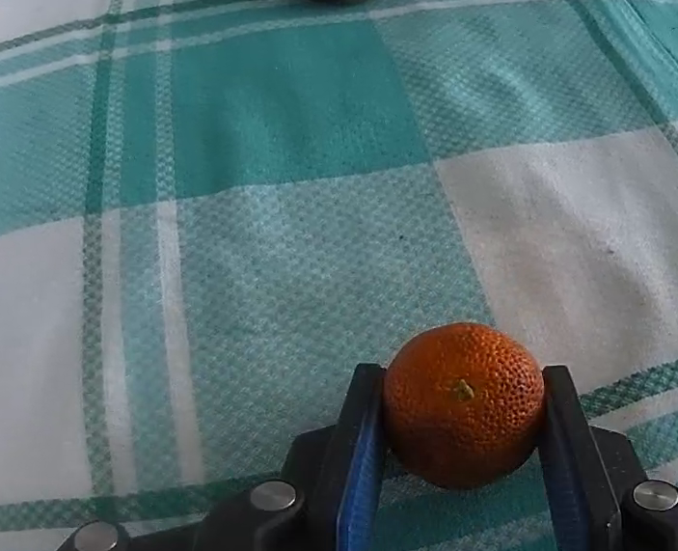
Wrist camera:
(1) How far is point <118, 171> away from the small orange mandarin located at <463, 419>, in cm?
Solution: Measured in 3D, the distance from point <118, 171> to the small orange mandarin located at <463, 419> is 12.2 cm.
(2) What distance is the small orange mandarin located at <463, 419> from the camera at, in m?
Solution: The small orange mandarin located at <463, 419> appears at a camera distance of 0.099 m.
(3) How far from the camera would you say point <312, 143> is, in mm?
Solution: From where the picture was taken, point <312, 143> is about 168 mm away.
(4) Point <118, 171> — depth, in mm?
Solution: The camera sees point <118, 171> at a depth of 165 mm.
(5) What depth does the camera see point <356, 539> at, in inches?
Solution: The estimated depth of point <356, 539> from the camera is 3.1 in.
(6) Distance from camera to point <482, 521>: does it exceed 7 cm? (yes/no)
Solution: yes
